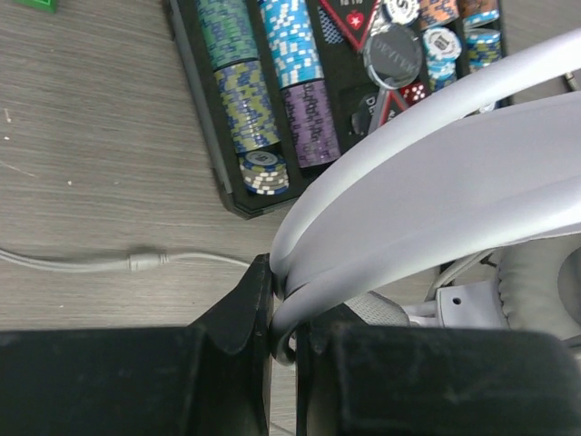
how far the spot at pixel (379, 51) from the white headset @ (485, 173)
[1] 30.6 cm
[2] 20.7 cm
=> 1
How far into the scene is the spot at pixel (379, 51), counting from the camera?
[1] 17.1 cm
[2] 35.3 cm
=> 2
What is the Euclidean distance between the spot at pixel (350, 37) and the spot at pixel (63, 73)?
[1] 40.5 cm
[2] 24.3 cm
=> 2
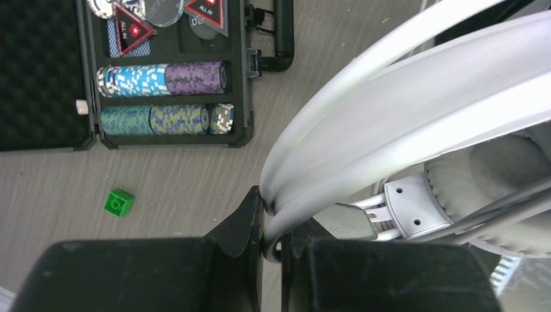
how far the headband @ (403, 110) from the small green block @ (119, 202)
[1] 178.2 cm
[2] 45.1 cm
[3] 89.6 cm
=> 2
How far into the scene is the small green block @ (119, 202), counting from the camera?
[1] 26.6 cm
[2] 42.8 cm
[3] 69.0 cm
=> 2
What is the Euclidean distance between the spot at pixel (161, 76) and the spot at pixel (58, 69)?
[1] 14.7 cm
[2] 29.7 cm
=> 1
